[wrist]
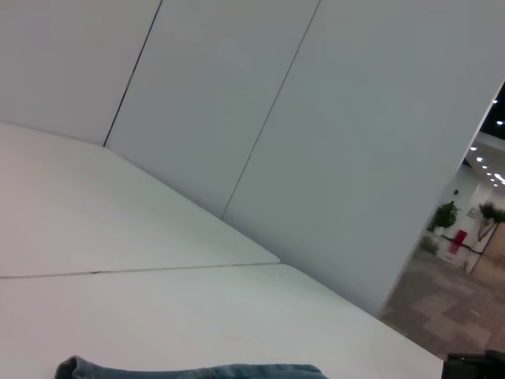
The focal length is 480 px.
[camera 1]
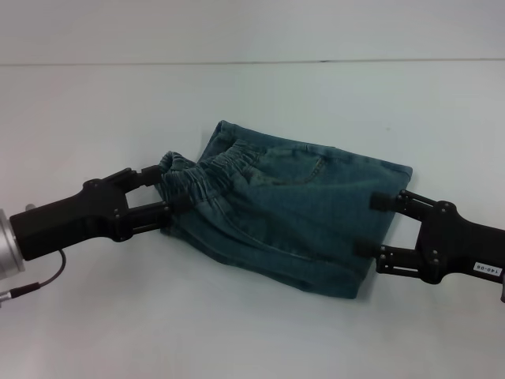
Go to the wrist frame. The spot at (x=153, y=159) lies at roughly forty-six inches from the camera.
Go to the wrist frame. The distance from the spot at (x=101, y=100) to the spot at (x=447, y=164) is thirty-one inches.
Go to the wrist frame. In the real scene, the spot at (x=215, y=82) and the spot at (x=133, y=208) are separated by sixteen inches, point to point.
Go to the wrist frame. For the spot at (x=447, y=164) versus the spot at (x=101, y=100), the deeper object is the spot at (x=101, y=100).
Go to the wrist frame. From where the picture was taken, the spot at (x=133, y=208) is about thirty-three inches away.
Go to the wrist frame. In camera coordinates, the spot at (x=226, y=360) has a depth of nineteen inches.
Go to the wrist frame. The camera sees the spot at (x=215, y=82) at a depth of forty-three inches.
